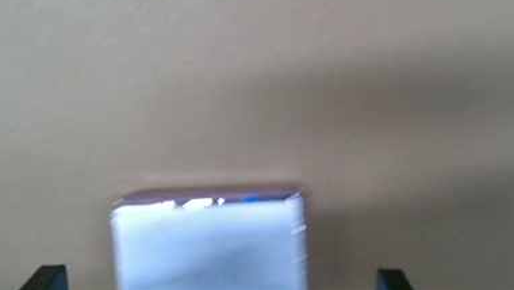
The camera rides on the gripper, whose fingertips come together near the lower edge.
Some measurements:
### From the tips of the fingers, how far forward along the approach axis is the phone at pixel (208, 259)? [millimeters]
42

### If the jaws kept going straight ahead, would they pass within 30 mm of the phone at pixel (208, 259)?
Yes.

